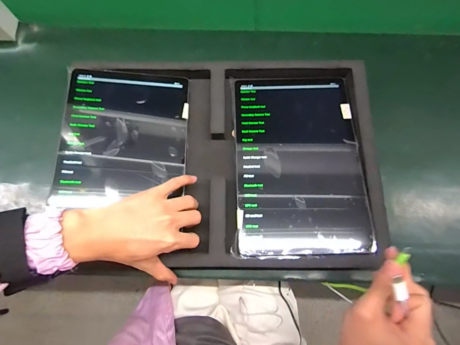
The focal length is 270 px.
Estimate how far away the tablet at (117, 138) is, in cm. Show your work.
Edges: (60, 137), (187, 137)
Actual span ≈ 17.7 cm
Span in the image = 187 − 60 = 127 px
Depth = focal length × actual span ÷ span in the image = 270 × 17.7 ÷ 127 = 37.6 cm
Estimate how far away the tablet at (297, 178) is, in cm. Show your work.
Edges: (305, 79), (305, 255)
Actual span ≈ 23.6 cm
Span in the image = 255 − 79 = 176 px
Depth = focal length × actual span ÷ span in the image = 270 × 23.6 ÷ 176 = 36.2 cm
